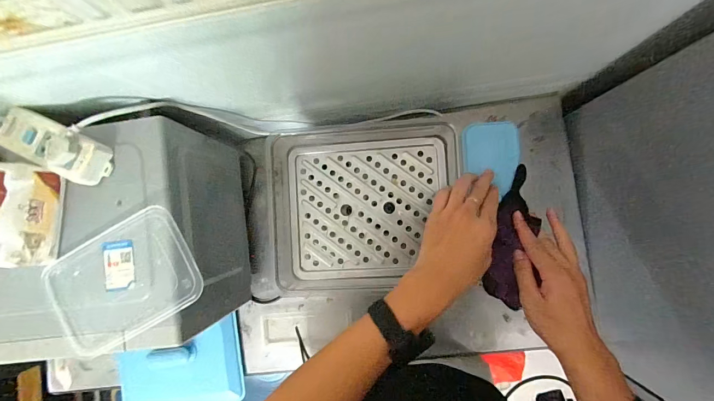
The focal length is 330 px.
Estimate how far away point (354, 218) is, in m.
0.524
